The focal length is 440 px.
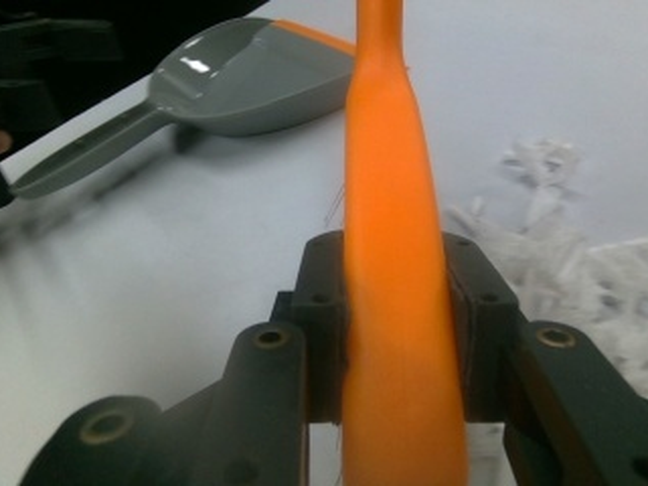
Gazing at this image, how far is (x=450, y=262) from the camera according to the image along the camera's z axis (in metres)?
0.090

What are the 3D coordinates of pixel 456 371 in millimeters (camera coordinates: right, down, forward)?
(24, 23, 77)

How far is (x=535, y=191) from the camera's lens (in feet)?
0.659

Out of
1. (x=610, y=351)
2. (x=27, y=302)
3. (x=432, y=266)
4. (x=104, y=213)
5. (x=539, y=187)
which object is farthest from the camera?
(x=104, y=213)

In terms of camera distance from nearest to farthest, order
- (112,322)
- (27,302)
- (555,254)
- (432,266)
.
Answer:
1. (432,266)
2. (555,254)
3. (112,322)
4. (27,302)

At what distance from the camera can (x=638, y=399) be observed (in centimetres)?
5.2

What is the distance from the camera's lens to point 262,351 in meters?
0.068

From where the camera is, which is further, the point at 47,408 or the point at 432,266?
the point at 47,408

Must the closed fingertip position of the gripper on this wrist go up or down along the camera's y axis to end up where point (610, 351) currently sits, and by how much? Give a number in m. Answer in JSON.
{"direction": "down", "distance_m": 0.031}

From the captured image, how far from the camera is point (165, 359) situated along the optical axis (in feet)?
0.697

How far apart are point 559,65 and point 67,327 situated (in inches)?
12.55

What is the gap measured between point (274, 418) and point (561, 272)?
0.511 ft

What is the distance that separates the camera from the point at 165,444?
0.059 meters

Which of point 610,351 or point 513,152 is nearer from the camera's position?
point 610,351

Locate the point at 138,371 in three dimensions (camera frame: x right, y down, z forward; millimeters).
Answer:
(-87, 61, 213)

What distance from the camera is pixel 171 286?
24.3 cm

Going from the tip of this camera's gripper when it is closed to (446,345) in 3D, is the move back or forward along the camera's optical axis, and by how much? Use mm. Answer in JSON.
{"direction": "back", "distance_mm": 33}

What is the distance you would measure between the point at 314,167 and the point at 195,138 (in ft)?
0.383

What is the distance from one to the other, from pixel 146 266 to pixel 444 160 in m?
0.178

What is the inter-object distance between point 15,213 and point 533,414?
0.397 m

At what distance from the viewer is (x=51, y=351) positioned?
0.243m

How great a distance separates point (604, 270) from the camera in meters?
0.165

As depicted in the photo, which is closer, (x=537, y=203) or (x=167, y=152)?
(x=537, y=203)

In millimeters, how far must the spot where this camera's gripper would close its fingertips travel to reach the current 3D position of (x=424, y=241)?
26

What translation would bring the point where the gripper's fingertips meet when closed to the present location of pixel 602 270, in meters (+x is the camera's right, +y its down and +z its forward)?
(0.094, 0.004, 0.054)

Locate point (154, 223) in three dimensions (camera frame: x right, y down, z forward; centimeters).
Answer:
(-10.5, -1.2, 28.2)

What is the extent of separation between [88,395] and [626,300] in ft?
0.779
